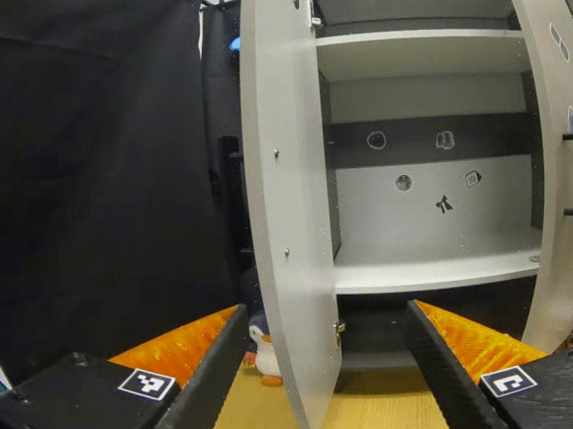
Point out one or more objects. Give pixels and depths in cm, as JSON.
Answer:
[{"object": "grey cabinet", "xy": [430, 269], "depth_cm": 51.6}, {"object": "small penguin toy", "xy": [263, 349], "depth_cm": 74.1}]

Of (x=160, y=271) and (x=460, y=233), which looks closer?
(x=460, y=233)

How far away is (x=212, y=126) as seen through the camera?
109.5 cm

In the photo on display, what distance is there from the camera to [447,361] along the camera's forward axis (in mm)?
91

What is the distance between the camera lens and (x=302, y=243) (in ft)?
1.06

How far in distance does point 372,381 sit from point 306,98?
67.6 centimetres

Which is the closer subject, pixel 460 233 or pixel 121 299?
pixel 460 233

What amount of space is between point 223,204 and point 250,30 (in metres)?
1.00

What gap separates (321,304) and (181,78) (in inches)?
36.83

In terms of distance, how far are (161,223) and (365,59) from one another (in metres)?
0.78

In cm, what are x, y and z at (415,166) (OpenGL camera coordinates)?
(28.0, 11.5, -65.4)

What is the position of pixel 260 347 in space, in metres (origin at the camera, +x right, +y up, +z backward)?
(-0.076, -0.383, -0.747)

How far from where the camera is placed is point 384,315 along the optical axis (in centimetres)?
69.9

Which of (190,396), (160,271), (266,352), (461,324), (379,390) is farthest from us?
(160,271)

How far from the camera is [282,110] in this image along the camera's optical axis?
10.92 inches

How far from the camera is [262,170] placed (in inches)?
9.20

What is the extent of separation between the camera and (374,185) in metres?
0.69

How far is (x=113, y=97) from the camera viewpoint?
734 mm
